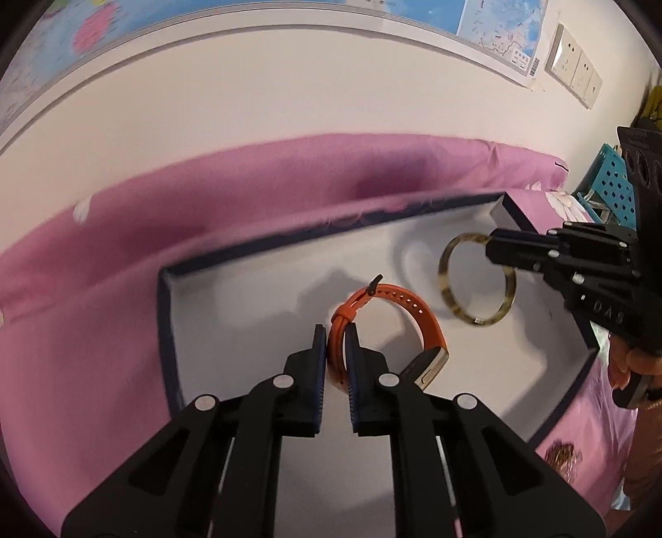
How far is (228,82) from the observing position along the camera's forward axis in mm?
129

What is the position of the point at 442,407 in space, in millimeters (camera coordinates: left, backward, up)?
(-35, -68, -45)

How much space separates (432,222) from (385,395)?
0.515ft

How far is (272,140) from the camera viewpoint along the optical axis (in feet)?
0.593

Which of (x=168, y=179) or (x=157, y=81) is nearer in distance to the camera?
(x=157, y=81)

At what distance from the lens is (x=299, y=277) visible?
0.524 ft

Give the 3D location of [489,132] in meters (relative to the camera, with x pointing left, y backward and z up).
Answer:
(-0.198, -0.244, 0.170)

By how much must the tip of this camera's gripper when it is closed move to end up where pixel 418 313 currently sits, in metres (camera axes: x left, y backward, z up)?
(-0.049, -0.008, 0.008)

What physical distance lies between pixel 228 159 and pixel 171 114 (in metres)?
0.059

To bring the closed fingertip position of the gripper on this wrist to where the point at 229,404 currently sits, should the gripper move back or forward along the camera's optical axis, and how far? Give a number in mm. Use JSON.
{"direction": "back", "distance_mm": 62}

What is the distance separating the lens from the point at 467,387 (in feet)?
0.438

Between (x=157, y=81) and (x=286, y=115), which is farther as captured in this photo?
(x=286, y=115)

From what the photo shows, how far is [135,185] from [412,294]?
0.213 meters

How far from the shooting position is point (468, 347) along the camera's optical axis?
5.84 inches

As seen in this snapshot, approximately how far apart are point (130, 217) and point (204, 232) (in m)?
0.067

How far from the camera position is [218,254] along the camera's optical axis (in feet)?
0.447

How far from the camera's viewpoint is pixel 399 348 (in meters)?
0.144

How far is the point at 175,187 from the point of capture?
0.520 ft

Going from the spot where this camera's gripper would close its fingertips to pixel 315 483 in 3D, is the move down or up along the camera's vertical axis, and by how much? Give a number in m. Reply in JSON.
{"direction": "down", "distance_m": 0.078}

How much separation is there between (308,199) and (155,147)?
135 millimetres

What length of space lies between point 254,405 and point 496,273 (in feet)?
0.672

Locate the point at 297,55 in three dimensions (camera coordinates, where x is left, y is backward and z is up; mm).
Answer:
(25, -129, 146)

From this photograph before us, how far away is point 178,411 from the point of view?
89 millimetres

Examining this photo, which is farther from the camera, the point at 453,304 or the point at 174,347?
the point at 453,304

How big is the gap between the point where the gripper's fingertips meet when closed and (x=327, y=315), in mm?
20
